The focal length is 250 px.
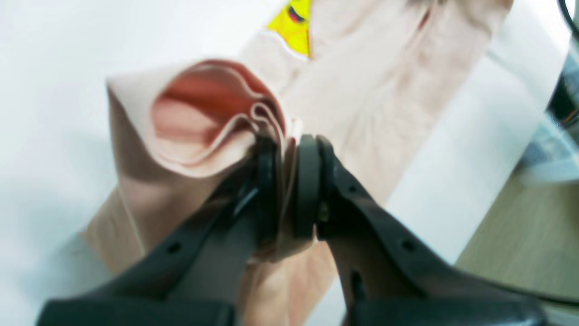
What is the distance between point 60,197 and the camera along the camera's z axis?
7.29 inches

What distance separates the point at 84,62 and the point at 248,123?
18.9 centimetres

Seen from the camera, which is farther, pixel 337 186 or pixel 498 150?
pixel 498 150

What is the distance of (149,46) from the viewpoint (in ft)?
0.70

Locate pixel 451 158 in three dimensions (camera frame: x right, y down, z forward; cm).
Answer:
(15.5, -0.7, 24.2)

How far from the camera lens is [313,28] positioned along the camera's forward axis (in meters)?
0.23

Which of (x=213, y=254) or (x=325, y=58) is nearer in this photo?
(x=213, y=254)

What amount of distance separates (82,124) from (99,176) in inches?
1.79

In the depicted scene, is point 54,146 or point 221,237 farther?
point 54,146

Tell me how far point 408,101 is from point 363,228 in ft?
0.67

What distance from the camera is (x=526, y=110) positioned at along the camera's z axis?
26.2 cm

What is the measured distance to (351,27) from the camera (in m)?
0.24

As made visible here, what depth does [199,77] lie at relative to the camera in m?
0.11

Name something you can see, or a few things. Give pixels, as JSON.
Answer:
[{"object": "bunched layers", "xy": [203, 118]}]

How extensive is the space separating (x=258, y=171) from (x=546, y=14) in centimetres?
40.6

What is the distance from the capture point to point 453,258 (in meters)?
0.23

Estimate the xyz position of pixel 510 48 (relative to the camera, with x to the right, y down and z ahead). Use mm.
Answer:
(241, -130, 269)

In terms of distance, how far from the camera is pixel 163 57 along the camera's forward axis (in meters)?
0.21
